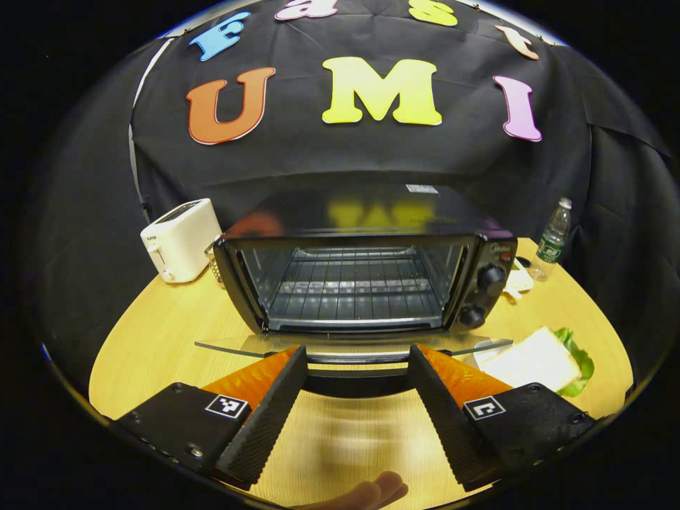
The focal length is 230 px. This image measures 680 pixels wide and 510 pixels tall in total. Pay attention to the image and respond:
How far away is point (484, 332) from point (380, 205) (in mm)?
277

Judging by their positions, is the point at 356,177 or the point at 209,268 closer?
the point at 209,268

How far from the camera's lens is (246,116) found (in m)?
0.502

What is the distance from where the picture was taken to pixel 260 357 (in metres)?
0.291

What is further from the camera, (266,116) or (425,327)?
(266,116)

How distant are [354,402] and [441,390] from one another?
0.650 ft

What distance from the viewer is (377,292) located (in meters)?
0.342

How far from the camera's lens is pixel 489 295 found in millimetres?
227

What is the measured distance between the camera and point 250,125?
519 millimetres

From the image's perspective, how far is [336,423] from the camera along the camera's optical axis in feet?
0.645

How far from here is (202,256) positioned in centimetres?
47.8

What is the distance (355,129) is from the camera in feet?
1.745

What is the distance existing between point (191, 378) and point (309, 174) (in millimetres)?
605

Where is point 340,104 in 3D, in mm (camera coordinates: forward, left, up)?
(495, 13, 471)

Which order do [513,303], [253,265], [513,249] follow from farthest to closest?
[513,303] > [253,265] > [513,249]

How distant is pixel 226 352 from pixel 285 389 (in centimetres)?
26.3

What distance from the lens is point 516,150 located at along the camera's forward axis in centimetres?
46.3

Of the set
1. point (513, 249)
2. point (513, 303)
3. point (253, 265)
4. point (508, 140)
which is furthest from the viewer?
point (508, 140)

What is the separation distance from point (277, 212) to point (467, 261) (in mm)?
229

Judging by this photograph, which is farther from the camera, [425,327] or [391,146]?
[391,146]

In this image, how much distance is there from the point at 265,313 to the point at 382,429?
0.228 meters

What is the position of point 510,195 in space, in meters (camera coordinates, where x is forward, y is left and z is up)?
(0.548, -0.534, 0.221)

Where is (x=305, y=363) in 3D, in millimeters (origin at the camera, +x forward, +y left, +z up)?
(145, 27, -89)
